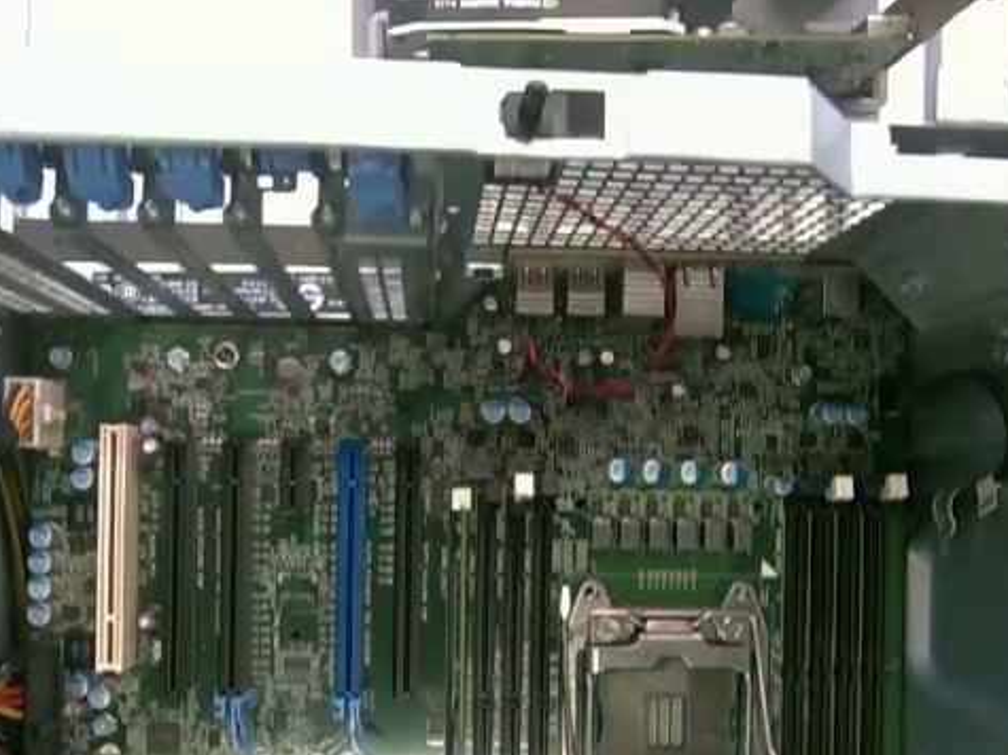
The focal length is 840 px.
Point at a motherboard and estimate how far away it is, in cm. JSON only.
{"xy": [344, 565], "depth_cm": 30.2}
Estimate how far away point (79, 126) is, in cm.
15.6
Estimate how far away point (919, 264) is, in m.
0.24
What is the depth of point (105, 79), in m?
0.16
